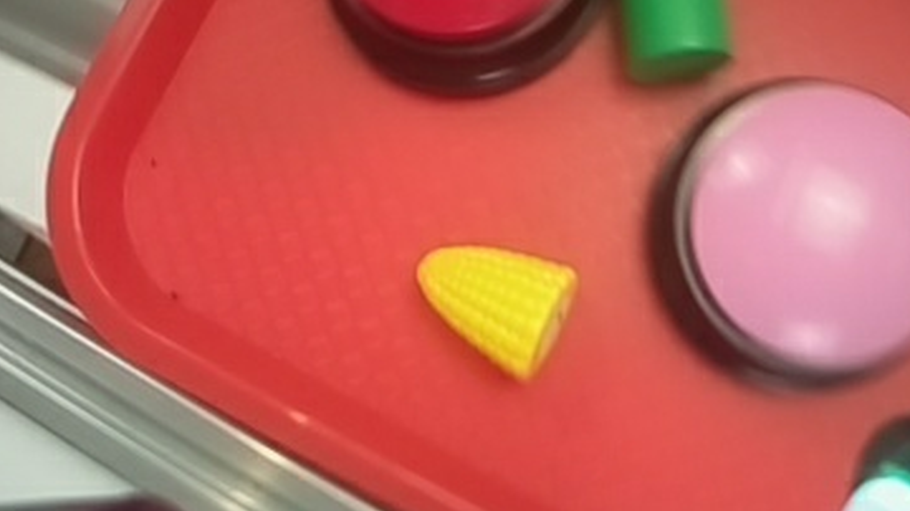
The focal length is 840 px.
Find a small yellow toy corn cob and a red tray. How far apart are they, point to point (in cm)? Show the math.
Small yellow toy corn cob: pixel (506, 299), depth ≈ 22.1 cm
Red tray: pixel (254, 193), depth ≈ 25.2 cm
Offset in the image plane ≈ 8.4 cm
Depth offset = 25.2 - 22.1 = 3.1 cm
Straight-line distance = sqrt(offset in the image plane^2 + depth offset^2) = sqrt(8.4^2 + 3.1^2) = 9.0 cm
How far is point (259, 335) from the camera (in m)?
0.248
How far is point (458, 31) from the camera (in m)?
0.225
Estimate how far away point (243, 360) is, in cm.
24.0
